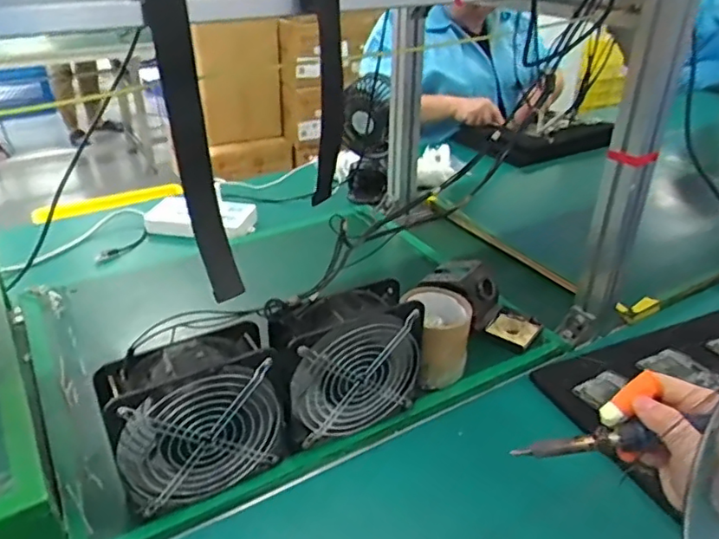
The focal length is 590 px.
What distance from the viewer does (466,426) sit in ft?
2.15

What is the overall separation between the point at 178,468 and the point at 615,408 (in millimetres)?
365

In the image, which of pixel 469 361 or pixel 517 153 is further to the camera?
pixel 517 153

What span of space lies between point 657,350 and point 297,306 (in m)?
0.46

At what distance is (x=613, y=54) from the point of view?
2.115 feet

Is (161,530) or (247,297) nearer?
(161,530)

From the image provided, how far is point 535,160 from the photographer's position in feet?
3.99

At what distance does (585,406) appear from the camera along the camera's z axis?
654 millimetres

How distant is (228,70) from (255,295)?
1.04 m

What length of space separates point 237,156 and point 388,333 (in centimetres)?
143.3

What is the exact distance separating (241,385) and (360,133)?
70.5 centimetres

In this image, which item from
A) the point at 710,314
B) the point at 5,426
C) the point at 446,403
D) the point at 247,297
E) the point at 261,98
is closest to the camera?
the point at 5,426

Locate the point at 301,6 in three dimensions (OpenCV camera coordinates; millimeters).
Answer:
(-42, -187, 421)

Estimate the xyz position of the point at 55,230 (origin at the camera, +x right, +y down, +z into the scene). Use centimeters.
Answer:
(-56.9, -7.2, 110.4)

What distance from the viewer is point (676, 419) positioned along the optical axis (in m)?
0.38

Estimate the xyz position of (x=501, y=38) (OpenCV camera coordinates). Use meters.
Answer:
(0.351, -0.571, 1.462)

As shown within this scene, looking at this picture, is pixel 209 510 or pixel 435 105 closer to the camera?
pixel 209 510

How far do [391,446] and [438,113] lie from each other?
94.5cm

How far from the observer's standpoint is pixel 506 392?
0.69 meters

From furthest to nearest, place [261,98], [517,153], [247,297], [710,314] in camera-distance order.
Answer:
[261,98]
[517,153]
[247,297]
[710,314]

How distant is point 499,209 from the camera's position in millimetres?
1384

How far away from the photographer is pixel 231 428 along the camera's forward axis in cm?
53.3

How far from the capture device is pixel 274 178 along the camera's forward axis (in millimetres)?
1165
